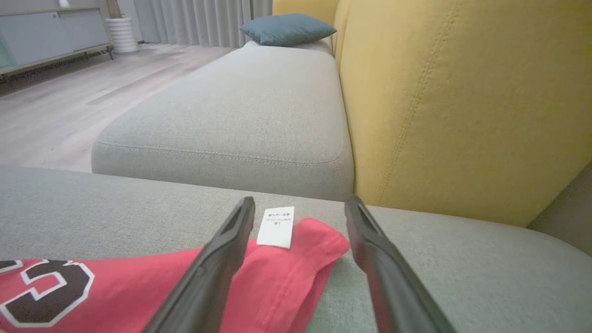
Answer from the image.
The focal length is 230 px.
Give your best guess for how wide the small white printed label seen at [276, 226] is. Answer in cm. Leave out the unit.
2.5

Between the mustard-yellow sofa backrest seen at [462, 92] and the small white printed label seen at [276, 226], which is at greater depth?
mustard-yellow sofa backrest

Roughly how far is the small white printed label seen at [276, 226] from the mustard-yellow sofa backrest seen at [462, 92] in the actual scene? Answer in cm. Leave out the unit.
27.1

